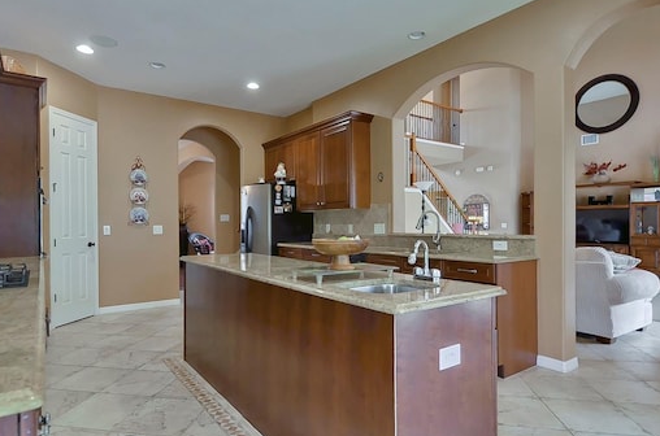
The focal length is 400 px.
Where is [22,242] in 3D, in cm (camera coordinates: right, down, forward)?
(-232, 18, 289)

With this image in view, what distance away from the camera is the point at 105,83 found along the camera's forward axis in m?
4.97

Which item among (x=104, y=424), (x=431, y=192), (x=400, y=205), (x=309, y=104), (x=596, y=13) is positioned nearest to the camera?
(x=104, y=424)

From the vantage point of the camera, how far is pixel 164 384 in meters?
2.92

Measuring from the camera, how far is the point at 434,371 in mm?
1608

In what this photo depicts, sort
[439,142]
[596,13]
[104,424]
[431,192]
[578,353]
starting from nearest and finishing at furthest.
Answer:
[104,424] < [596,13] < [578,353] < [431,192] < [439,142]

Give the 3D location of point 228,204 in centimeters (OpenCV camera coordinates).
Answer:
(-186, -25, 712)

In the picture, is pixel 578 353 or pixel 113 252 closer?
pixel 578 353

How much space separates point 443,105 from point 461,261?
712cm

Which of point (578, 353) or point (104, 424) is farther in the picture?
point (578, 353)

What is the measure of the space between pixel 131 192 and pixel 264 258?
308cm

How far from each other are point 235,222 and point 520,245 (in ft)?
16.3

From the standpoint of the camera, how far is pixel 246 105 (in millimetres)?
6117

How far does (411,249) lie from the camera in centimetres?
441

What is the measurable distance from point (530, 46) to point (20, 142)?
4.11 meters

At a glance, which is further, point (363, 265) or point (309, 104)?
point (309, 104)

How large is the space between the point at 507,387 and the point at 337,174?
9.76 feet

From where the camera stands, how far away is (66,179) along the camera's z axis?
4.54 meters

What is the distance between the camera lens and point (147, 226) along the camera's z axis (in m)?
5.40

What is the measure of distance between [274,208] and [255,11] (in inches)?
108

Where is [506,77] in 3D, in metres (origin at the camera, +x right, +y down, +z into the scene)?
(3.80, -3.06, 8.85)

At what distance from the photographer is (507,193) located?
9.03 meters

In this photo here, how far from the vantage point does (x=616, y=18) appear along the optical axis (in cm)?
303
